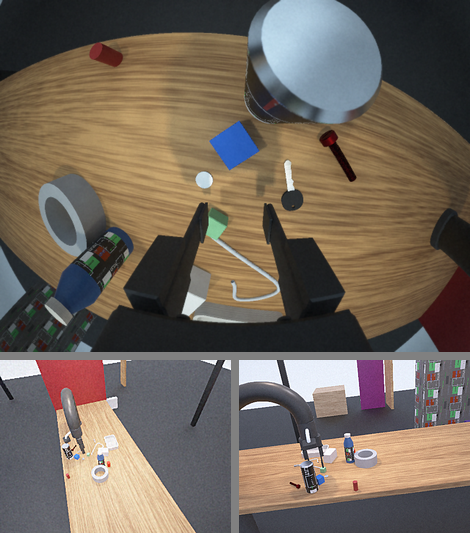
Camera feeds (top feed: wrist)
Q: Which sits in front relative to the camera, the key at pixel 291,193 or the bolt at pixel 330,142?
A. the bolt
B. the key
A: A
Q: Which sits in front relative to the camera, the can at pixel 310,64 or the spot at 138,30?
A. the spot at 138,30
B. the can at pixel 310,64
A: B
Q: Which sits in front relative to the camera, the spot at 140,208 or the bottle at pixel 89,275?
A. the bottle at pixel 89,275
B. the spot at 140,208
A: A
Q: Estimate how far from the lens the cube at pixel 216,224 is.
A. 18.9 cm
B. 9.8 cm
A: A
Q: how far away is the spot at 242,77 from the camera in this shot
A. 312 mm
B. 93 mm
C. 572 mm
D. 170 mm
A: D
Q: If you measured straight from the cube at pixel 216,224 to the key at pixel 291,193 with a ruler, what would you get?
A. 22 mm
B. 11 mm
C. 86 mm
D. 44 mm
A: C
